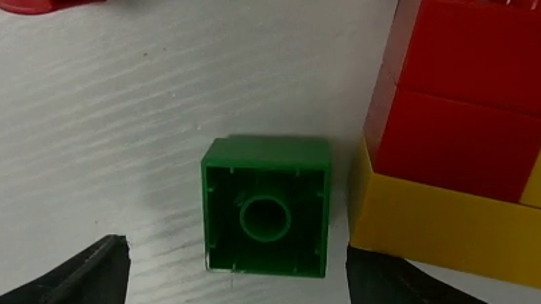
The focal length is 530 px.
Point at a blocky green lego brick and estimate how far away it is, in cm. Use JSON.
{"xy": [268, 184], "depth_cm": 13.0}
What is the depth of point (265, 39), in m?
0.137
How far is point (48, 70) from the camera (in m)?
0.148
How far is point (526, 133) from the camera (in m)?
0.106
